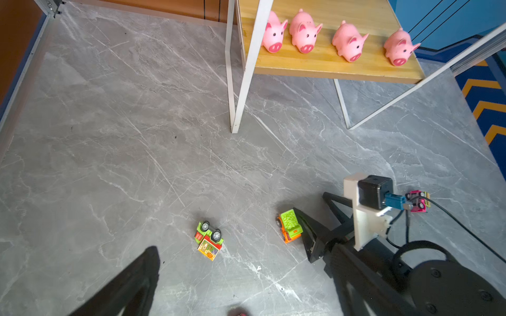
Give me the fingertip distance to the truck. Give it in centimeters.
23.5 centimeters

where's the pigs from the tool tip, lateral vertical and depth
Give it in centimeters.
7.7 centimeters right, 11.4 centimeters up and 19.8 centimeters forward

